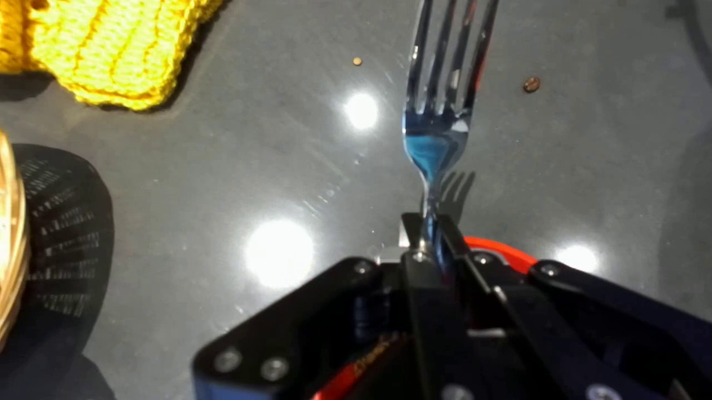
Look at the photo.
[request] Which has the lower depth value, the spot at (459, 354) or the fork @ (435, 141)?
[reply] The spot at (459, 354).
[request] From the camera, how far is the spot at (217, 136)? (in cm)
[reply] Around 26.8 cm.
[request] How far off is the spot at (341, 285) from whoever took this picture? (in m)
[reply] Around 0.111 m.
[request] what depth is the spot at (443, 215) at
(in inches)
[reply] Around 6.4 in.
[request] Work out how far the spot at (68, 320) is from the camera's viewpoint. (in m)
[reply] Around 0.241 m.
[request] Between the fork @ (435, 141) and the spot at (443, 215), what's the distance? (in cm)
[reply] Around 3.1 cm.
